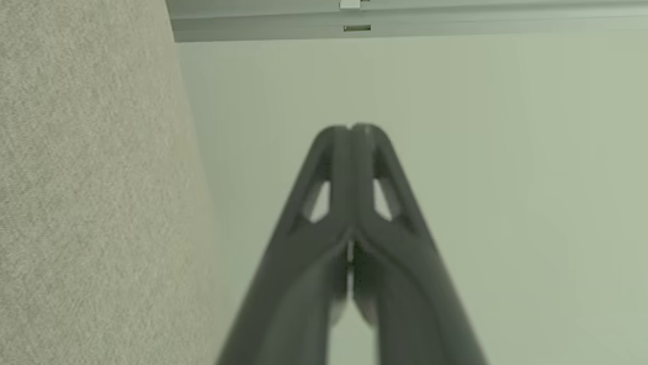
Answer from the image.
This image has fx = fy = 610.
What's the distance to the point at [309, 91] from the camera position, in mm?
About 796 mm from the camera.
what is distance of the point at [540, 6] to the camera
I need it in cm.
Roughly 70.8 cm.
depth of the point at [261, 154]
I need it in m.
0.870 m, roughly.
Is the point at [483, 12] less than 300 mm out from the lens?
Nope
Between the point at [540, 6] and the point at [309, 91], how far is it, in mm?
308 mm
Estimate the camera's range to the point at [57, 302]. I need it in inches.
Maybe 10.1 in.
